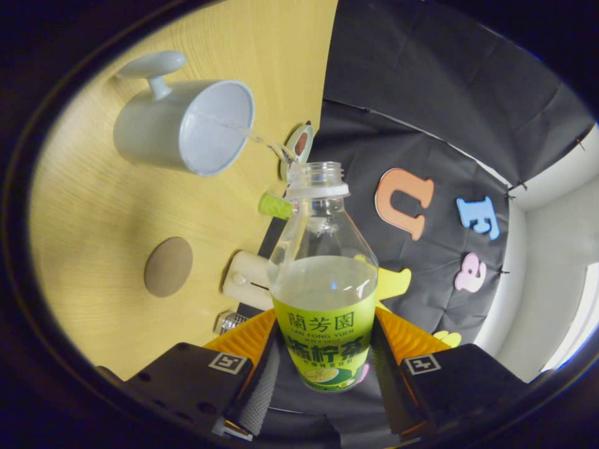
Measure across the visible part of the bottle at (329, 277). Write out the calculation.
Real span: about 6.0 cm
Endpoints: (268, 277), (377, 277)
Span in pixels = 377 - 268 = 109 px
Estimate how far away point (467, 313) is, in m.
0.837
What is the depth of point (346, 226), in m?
0.109
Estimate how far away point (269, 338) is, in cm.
10.0
